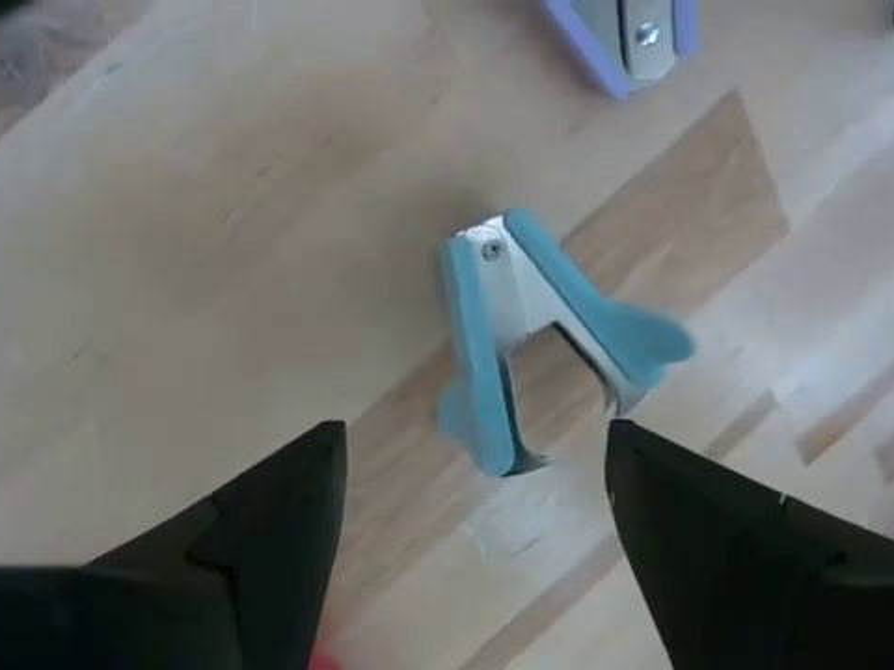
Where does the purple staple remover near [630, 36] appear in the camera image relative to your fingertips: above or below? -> Above.
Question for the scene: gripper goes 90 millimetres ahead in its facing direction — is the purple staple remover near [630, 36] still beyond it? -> No.
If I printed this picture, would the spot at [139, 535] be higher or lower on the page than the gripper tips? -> Lower.
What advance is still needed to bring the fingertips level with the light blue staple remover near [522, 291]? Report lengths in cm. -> 2.8
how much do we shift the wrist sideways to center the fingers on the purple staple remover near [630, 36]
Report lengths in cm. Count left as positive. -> -3.1
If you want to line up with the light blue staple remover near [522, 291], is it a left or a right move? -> right
